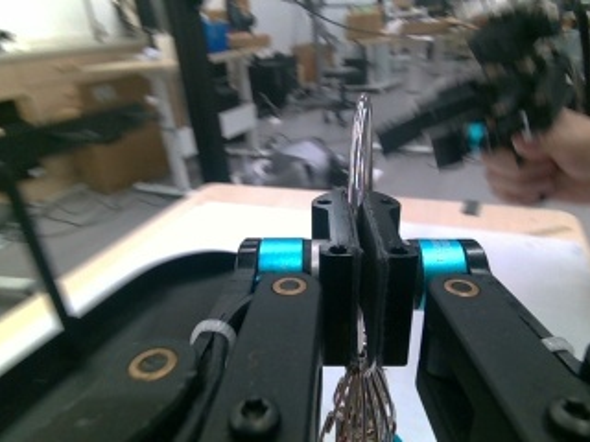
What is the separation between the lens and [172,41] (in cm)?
125.9

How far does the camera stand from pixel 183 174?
7.484 ft

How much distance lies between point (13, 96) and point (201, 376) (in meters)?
2.826

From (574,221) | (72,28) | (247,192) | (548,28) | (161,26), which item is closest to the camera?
(548,28)

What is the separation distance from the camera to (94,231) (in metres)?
2.082

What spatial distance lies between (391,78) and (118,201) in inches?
151.49

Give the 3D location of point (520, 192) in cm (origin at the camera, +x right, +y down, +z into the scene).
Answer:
(17.8, -2.2, 30.5)

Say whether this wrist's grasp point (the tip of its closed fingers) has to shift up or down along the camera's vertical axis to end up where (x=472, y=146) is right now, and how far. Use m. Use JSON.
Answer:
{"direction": "up", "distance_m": 0.059}

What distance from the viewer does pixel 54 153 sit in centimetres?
29.3

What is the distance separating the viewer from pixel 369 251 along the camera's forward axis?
3.57 inches

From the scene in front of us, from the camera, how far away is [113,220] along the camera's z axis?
2.180 m

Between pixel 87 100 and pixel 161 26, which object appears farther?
pixel 161 26

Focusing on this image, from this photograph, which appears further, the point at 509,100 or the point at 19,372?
the point at 19,372

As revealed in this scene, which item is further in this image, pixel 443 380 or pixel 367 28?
pixel 367 28

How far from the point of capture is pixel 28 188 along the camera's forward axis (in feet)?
7.992

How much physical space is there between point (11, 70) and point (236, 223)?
8.002 feet

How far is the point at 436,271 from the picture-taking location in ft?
0.281

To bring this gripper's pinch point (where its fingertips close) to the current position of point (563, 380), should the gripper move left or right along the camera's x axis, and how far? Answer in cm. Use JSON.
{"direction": "right", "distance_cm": 2.0}

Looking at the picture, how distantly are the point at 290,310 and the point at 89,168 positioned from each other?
2.760 metres

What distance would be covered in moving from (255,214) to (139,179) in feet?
7.289

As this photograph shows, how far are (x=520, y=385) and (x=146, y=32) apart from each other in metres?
3.077

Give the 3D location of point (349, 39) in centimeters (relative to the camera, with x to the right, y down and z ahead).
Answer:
(34.3, -113.4, 247.6)

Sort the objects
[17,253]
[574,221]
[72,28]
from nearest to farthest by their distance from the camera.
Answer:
[574,221] → [17,253] → [72,28]

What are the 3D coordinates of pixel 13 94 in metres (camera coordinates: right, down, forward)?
(-1.565, -0.705, 2.309)

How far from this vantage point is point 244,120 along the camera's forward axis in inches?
101.83

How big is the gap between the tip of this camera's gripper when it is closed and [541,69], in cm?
23.6

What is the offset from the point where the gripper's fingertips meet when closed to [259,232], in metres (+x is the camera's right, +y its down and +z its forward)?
(-0.062, 0.008, 0.411)
